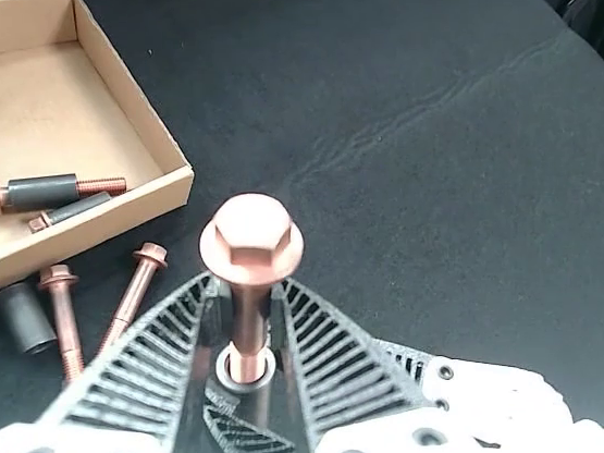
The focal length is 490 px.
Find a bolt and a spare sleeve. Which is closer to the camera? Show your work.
Bolt: pixel (249, 247), depth: about 10.5 cm
Spare sleeve: pixel (22, 317), depth: about 24.7 cm
Depths: 10.5 < 24.7
Answer: bolt
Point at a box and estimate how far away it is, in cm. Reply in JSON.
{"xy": [52, 105], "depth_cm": 31.4}
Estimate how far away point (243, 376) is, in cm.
15.7
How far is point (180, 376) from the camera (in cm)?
9.4
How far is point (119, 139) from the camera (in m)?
0.317
